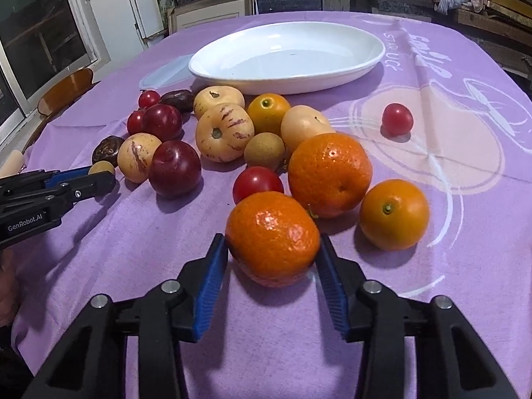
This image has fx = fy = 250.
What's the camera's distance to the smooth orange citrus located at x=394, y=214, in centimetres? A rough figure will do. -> 10 centimetres
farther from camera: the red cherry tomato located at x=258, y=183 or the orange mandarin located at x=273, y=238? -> the red cherry tomato
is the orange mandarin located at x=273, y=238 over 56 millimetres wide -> no
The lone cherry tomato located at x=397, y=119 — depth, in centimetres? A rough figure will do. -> 17 centimetres
